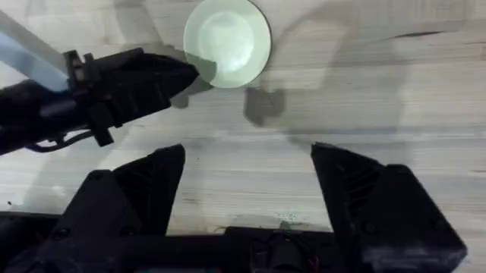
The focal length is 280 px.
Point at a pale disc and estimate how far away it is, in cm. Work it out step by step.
Position in the image: (227, 42)
Edge pixels: (183, 44), (271, 44)
Apparent span = 271 − 183 = 88 px
Actual span ≈ 11.7 cm
Distance from the camera = focal length × actual span ÷ apparent span = 280 × 11.7 ÷ 88 = 37.2 cm
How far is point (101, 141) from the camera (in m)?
0.26
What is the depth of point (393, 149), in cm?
36.5
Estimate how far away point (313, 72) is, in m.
0.35
